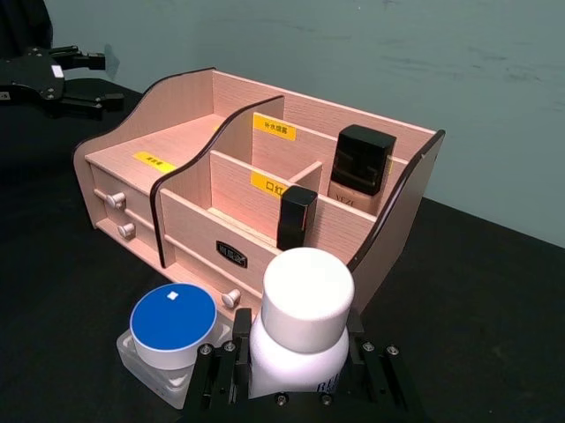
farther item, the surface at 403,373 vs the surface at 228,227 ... the surface at 228,227
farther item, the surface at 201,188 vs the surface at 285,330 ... the surface at 201,188
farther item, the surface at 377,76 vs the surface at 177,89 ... the surface at 377,76
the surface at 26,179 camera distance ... 43.7 cm
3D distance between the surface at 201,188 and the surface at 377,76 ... 28.7 cm
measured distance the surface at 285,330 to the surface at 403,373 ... 4.7 cm
